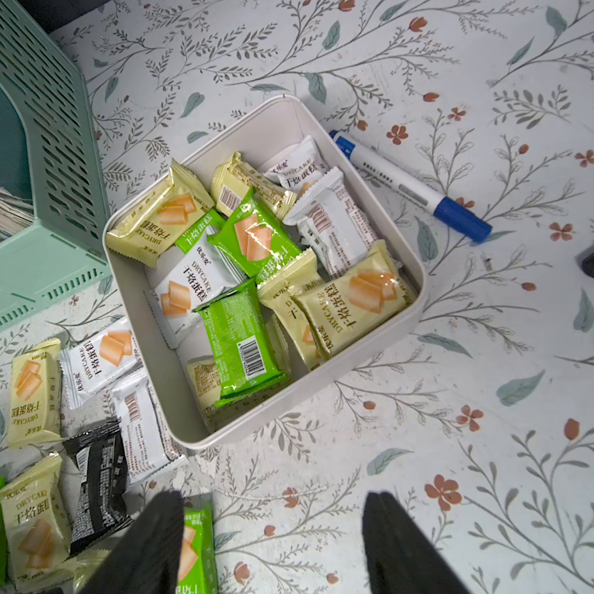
In this gripper-camera view, which is closer to the fingertips: the green cookie packet near (x=254, y=239) or the small white packet near (x=103, y=358)?
the green cookie packet

For the storage box near (x=279, y=123) to end up at the small white packet near (x=103, y=358), does it shift right or left?
left

in the photo, does the green cookie packet near (x=254, y=239) have to go down or up to get to the storage box near (x=279, y=123)?
up

